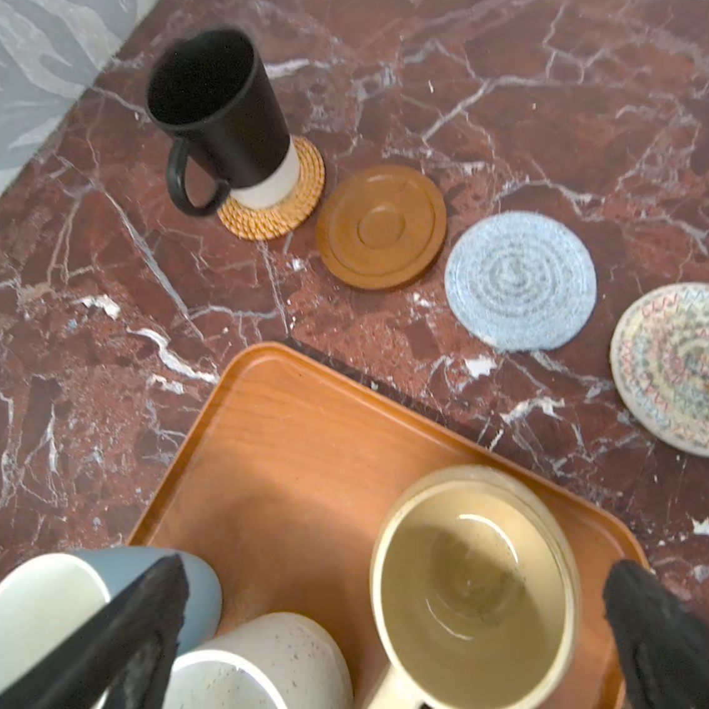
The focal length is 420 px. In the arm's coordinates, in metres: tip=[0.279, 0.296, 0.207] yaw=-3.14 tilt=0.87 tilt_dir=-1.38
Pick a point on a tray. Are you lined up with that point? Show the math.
Tray: at (298, 460)
Spot straight below the gripper: (449, 540)
Error right in the picture ~ -0.105 m
Error up in the picture ~ 0.049 m
Picture right, in the arm's axes = (cos(yaw), sin(yaw)) = (cos(-3.14), sin(-3.14)) = (-1.000, -0.002)
Picture up, in the arm's axes = (-sin(yaw), cos(yaw)) = (0.002, -1.000)
Move = error right * picture right + error up * picture up = -0.105 * (-1.000, -0.002) + 0.049 * (0.002, -1.000) = (0.105, -0.049) m
New position = tip + move = (0.279, 0.296) + (0.105, -0.049) = (0.384, 0.247) m
Length of the move = sqrt(0.105**2 + (-0.049)**2) = 0.116 m
Lined up (within 0.02 m)? 0.116 >= 0.02, so no
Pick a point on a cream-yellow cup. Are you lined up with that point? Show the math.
Cream-yellow cup: at (482, 629)
Spot straight below the gripper: (449, 540)
Error right in the picture ~ 0.018 m
Error up in the picture ~ -0.038 m
Picture right, in the arm's axes = (cos(yaw), sin(yaw)) = (cos(-3.14), sin(-3.14)) = (-1.000, -0.002)
Picture up, in the arm's axes = (-sin(yaw), cos(yaw)) = (0.002, -1.000)
Move = error right * picture right + error up * picture up = 0.018 * (-1.000, -0.002) + (-0.038) * (0.002, -1.000) = (-0.018, 0.038) m
New position = tip + move = (0.279, 0.296) + (-0.018, 0.038) = (0.261, 0.334) m
Length of the move = sqrt((-0.018)**2 + 0.038**2) = 0.042 m
Lined up (within 0.02 m)? 0.042 >= 0.02, so no
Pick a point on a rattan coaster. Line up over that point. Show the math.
Rattan coaster: at (256, 225)
Spot straight below the gripper: (449, 540)
Error right in the picture ~ -0.157 m
Error up in the picture ~ 0.239 m
Picture right, in the arm's axes = (cos(yaw), sin(yaw)) = (cos(-3.14), sin(-3.14)) = (-1.000, -0.002)
Picture up, in the arm's axes = (-sin(yaw), cos(yaw)) = (0.002, -1.000)
Move = error right * picture right + error up * picture up = -0.157 * (-1.000, -0.002) + 0.239 * (0.002, -1.000) = (0.157, -0.239) m
New position = tip + move = (0.279, 0.296) + (0.157, -0.239) = (0.436, 0.057) m
Length of the move = sqrt(0.157**2 + (-0.239)**2) = 0.286 m
Lined up to begin with (within 0.02 m)? 0.286 >= 0.02, so no
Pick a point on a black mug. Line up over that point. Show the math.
Black mug: at (211, 97)
Spot straight below the gripper: (449, 540)
Error right in the picture ~ -0.172 m
Error up in the picture ~ 0.315 m
Picture right, in the arm's axes = (cos(yaw), sin(yaw)) = (cos(-3.14), sin(-3.14)) = (-1.000, -0.002)
Picture up, in the arm's axes = (-sin(yaw), cos(yaw)) = (0.002, -1.000)
Move = error right * picture right + error up * picture up = -0.172 * (-1.000, -0.002) + 0.315 * (0.002, -1.000) = (0.173, -0.315) m
New position = tip + move = (0.279, 0.296) + (0.173, -0.315) = (0.452, -0.019) m
Length of the move = sqrt(0.173**2 + (-0.315)**2) = 0.359 m
Lined up to begin with (within 0.02 m)? 0.359 >= 0.02, so no
